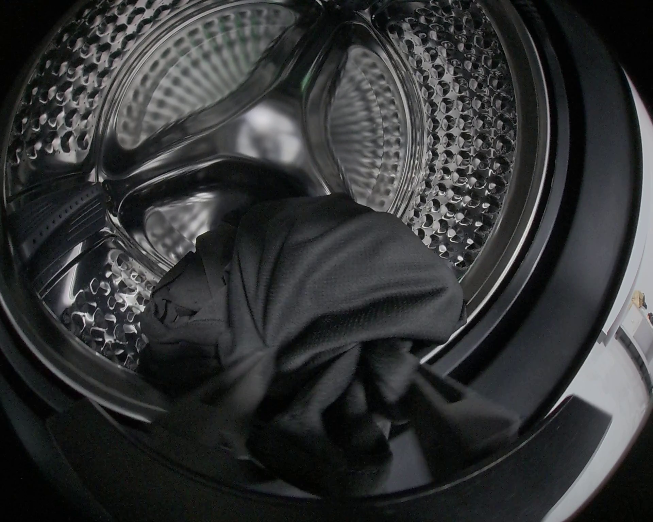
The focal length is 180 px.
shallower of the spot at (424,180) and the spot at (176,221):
The spot at (176,221).
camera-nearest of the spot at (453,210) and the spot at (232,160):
The spot at (232,160).
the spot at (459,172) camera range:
20.2cm.
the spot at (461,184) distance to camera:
20.4cm.
